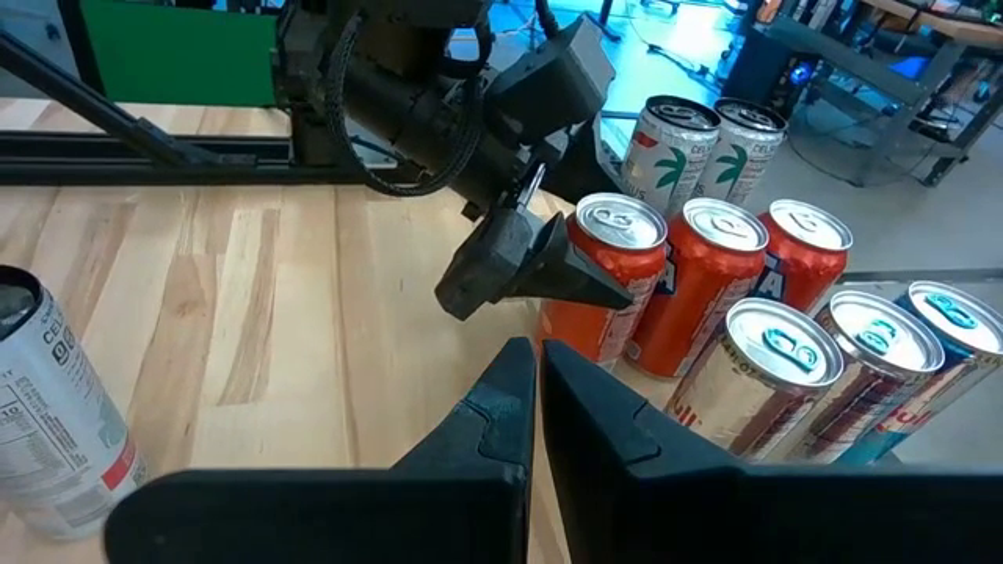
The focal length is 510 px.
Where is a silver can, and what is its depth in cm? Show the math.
Pixel: (674, 140)
Edges: (632, 138), (702, 169)
Apparent span = √((702 − 632)² + (169 − 138)²) = 77 px
Actual span ≈ 5.4 cm
Depth = focal length × actual span / apparent span = 510 × 5.4 / 77 = 35.8 cm
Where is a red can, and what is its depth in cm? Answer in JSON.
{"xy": [618, 227], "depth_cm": 29.6}
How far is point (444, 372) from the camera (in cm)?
40.5
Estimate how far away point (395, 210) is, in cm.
55.5
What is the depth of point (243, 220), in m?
0.503
